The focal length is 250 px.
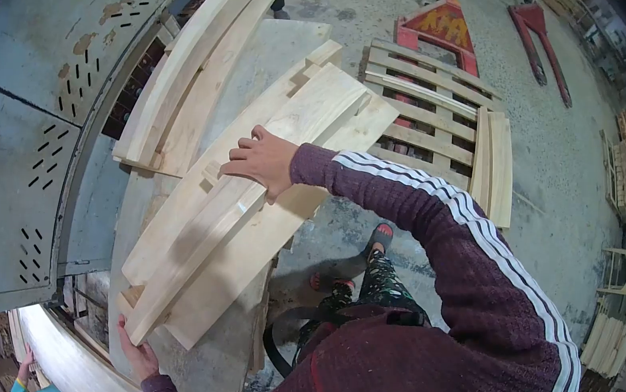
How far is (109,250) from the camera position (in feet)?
2.226

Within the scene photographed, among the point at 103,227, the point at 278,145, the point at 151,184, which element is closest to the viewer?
the point at 278,145

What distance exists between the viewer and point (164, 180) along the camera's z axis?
0.564m

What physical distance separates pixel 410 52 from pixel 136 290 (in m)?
1.918

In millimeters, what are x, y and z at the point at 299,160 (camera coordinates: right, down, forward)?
(-20, -52, 361)

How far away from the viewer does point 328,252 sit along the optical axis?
131.9 cm

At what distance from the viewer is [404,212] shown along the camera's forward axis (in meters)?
0.290

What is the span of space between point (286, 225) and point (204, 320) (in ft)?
0.999

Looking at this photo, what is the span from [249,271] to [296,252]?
82.5 centimetres

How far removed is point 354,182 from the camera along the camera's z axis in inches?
12.77

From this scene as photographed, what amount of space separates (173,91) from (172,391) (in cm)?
64.9

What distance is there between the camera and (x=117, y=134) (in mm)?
559

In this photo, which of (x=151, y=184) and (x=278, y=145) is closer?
(x=278, y=145)

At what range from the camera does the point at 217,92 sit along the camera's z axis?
593 mm

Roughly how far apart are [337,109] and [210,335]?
0.589 m

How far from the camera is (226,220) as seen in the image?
0.393m

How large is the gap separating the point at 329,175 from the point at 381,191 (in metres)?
0.075

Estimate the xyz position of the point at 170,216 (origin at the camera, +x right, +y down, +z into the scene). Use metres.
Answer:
(-0.348, 0.044, 0.531)

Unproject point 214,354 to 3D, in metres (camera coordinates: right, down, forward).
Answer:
(-0.247, 0.394, 0.489)

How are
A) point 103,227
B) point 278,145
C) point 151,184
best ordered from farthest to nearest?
point 103,227
point 151,184
point 278,145

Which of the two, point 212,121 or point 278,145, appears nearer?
point 278,145

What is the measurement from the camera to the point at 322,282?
124.6cm
